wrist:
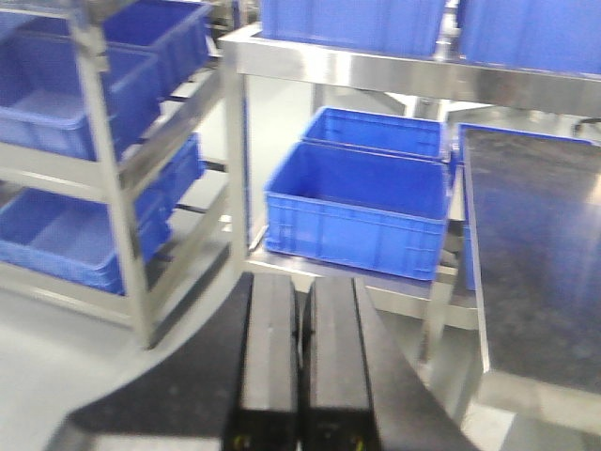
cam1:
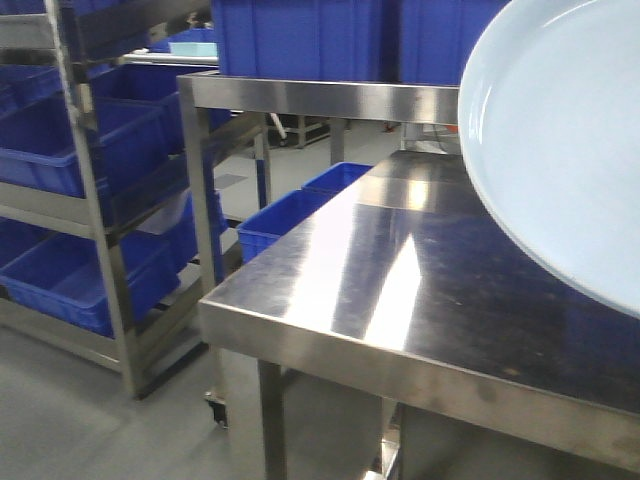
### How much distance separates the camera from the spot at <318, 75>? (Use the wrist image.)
81.9 centimeters

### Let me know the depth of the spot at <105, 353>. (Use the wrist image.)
133.8 centimeters

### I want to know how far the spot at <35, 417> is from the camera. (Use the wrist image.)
116.3 centimeters

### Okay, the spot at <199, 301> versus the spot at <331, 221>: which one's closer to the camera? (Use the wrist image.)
the spot at <331, 221>

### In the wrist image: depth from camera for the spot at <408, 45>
75.9 centimeters

